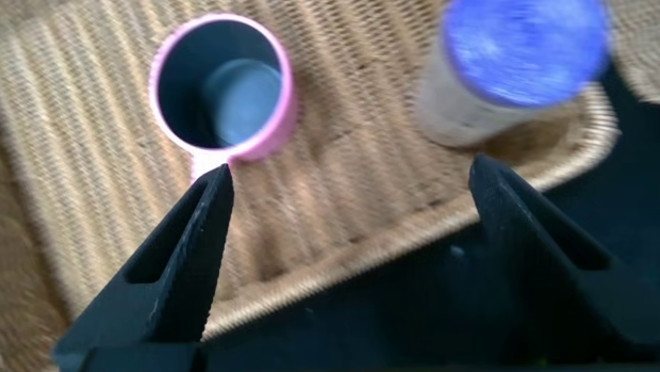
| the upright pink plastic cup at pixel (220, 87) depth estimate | 26.2 centimeters. |
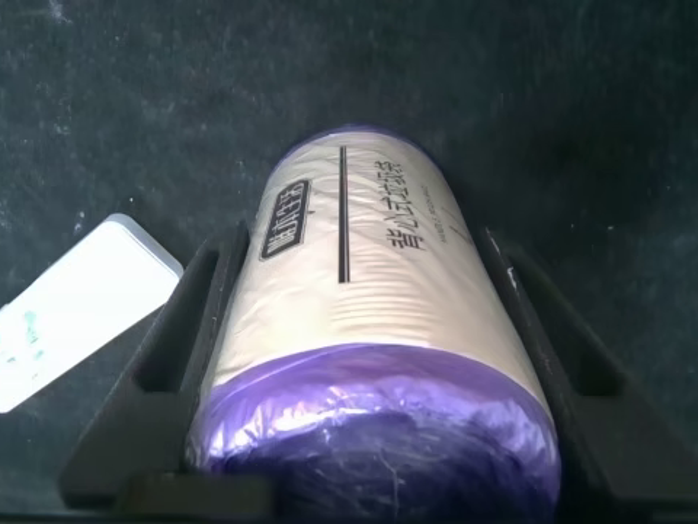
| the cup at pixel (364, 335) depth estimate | 7.5 centimeters. |
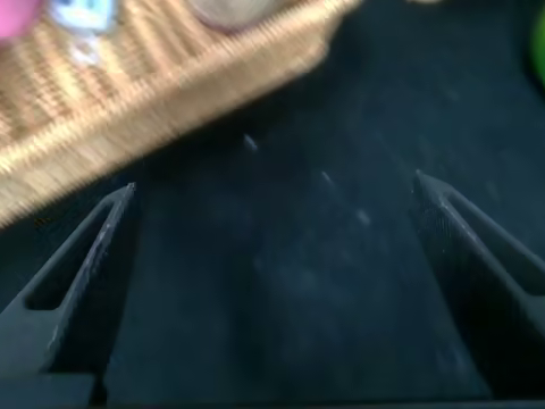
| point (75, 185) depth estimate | 21.6 centimeters. |
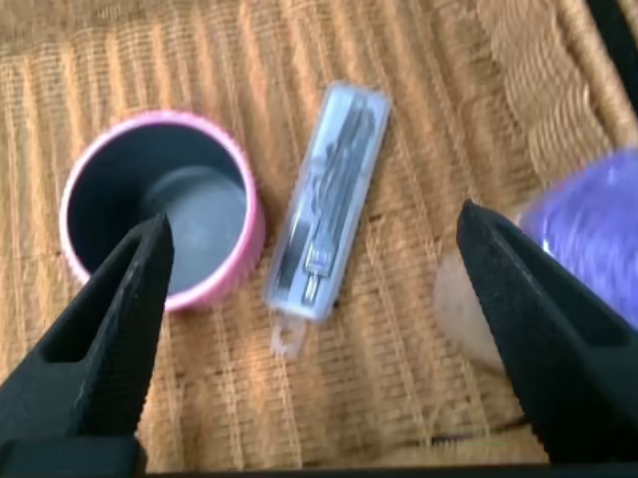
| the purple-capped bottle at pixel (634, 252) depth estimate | 11.1 centimeters. |
